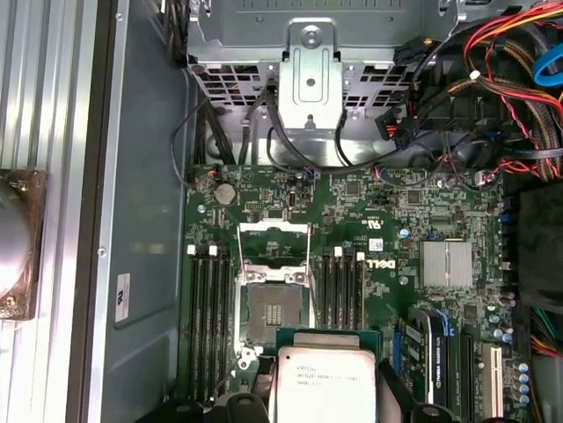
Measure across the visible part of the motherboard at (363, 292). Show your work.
Real size ≈ 30.6 cm
Edge pixels: (182, 285), (513, 298)
Size in pixels = sqrt((513 - 182)^2 + (298 - 285)^2) = 331 px
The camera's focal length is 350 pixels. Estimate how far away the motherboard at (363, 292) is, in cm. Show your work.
Distance = focal length * real size / size in pixels = 350 * 30.6 / 331 = 32.4 cm
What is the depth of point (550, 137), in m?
0.244
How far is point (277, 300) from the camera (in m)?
0.327
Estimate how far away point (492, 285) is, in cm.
32.4
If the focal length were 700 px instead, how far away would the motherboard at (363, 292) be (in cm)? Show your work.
Distance = focal length * real size / size in pixels = 700 * 30.6 / 331 = 64.7 cm
